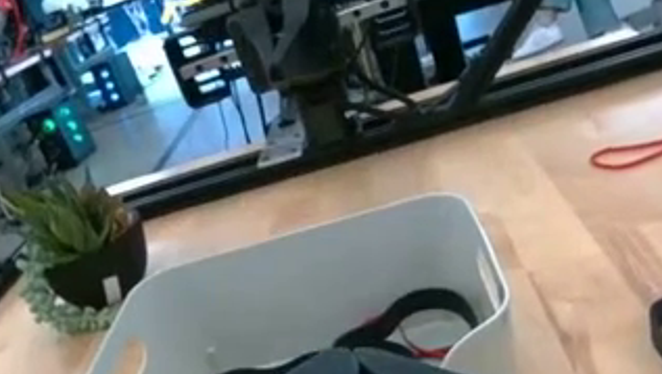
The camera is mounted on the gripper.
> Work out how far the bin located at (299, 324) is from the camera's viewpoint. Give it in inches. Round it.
16 inches.
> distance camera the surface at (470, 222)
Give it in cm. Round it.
34 centimetres.
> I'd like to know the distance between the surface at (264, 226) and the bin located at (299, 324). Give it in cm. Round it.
23 centimetres.
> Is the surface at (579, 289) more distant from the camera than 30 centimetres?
Yep.
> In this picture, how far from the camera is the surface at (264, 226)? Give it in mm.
625 millimetres.
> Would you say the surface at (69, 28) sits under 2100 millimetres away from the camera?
Nope.
